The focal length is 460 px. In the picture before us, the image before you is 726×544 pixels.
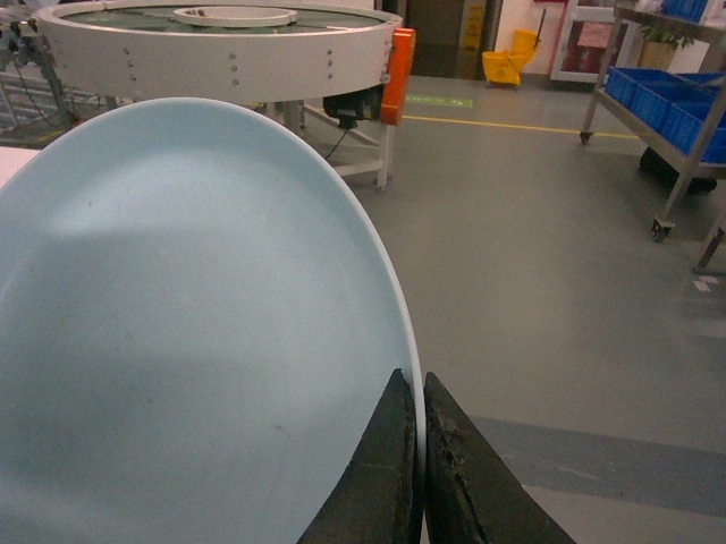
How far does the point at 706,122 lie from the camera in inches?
74.92

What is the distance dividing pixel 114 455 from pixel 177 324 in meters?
0.041

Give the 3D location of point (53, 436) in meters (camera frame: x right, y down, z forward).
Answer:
(-0.094, 0.046, 0.135)

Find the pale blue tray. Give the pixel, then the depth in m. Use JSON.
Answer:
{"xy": [194, 341], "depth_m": 0.129}

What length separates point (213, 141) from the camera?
13.1 centimetres

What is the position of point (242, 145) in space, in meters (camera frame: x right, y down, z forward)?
(-0.036, -0.038, 0.127)

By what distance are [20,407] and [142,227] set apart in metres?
0.066

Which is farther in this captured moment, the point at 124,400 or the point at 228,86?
the point at 228,86

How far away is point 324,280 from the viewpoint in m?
0.118

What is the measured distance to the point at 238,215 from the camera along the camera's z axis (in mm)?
131

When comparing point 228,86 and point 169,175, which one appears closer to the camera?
point 169,175

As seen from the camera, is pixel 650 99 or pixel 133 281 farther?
pixel 650 99

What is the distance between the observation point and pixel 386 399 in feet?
0.278

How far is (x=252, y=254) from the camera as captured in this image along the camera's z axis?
5.03 inches

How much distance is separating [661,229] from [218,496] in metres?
2.526

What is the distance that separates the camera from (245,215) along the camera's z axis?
0.130 m

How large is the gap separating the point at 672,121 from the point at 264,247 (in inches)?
107.72

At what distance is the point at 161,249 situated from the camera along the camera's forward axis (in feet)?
0.456
